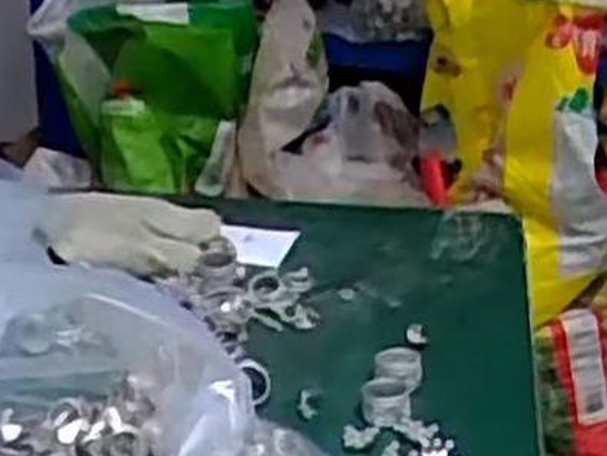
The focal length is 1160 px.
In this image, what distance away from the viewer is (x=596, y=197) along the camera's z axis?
65.35 inches

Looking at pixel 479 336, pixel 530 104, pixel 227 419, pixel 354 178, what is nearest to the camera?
pixel 227 419

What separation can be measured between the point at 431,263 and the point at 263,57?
0.921m

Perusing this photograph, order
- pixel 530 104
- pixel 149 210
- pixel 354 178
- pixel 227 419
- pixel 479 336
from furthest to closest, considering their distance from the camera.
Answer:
pixel 354 178, pixel 530 104, pixel 149 210, pixel 479 336, pixel 227 419

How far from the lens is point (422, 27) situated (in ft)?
6.173

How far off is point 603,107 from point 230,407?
1406 millimetres

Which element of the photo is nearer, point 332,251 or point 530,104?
point 332,251

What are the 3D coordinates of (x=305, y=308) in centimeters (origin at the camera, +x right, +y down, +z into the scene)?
(0.1, 5.4, 78.5)

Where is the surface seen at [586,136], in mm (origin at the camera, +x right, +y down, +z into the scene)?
(397, -128, 1604)

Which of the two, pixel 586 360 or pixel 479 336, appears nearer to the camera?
pixel 479 336

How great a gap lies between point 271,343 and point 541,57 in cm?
99.5

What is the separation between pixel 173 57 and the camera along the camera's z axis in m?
1.770

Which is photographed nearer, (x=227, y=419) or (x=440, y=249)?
(x=227, y=419)

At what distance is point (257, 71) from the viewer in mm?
1672

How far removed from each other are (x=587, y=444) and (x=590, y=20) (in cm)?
65.0

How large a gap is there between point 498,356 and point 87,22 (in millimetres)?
1198

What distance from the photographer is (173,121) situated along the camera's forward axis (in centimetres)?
180.3

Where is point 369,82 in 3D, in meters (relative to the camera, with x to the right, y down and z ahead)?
(0.111, -0.243, 1.923)

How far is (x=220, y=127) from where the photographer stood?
1835 millimetres

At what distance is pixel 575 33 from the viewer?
1.634 m

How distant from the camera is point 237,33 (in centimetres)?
178.0

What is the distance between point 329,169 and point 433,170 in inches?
6.43

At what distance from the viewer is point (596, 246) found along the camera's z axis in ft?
5.719
